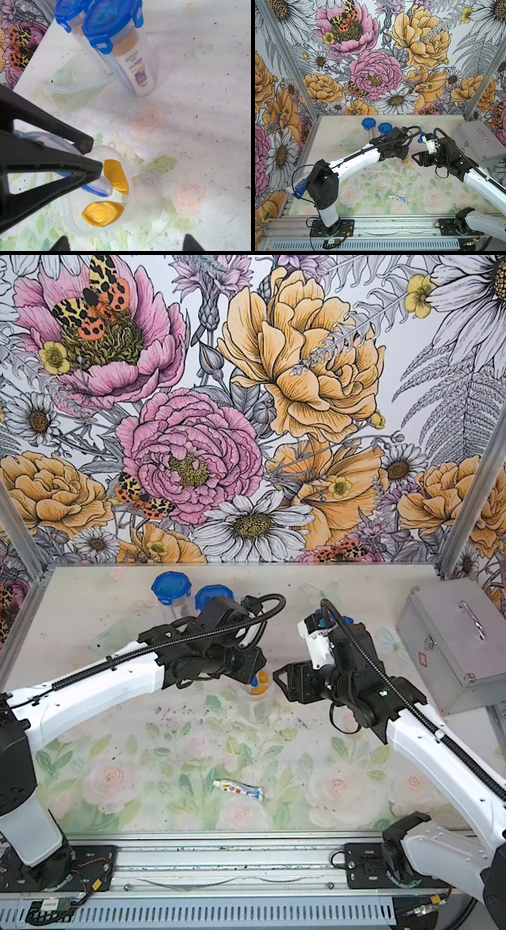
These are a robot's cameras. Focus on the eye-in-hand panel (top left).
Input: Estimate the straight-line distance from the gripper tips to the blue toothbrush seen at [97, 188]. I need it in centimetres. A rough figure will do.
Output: ~6 cm
